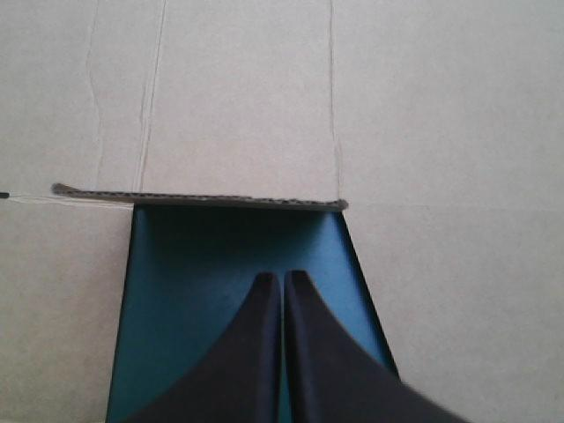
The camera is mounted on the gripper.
Point (x=473, y=251) is how far from the camera? Round it.
23 cm
Point (x=215, y=226) is how far from the camera? Round it.
19 cm
Point (x=122, y=321) is how far from the camera? Round it.
20 cm
Point (x=273, y=196) is how far from the camera? Round it.
23 cm
